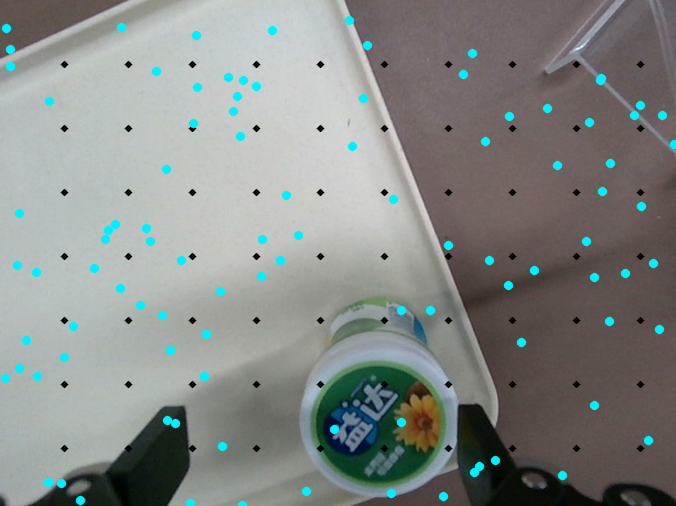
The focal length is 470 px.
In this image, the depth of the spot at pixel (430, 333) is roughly 0.235 m.
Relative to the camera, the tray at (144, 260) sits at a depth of 0.243 m.
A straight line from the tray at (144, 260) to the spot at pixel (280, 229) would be 0.072 m long.
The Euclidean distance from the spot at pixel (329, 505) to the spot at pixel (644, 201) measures 0.223 m.
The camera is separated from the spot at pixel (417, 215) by 0.229 m.
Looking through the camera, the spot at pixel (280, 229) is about 0.235 m away.
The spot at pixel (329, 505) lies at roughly 0.249 m from the camera.
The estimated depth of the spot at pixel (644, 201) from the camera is 0.222 m.
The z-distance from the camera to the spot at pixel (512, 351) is 0.236 m.
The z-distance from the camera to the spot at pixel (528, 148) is 0.223 m.
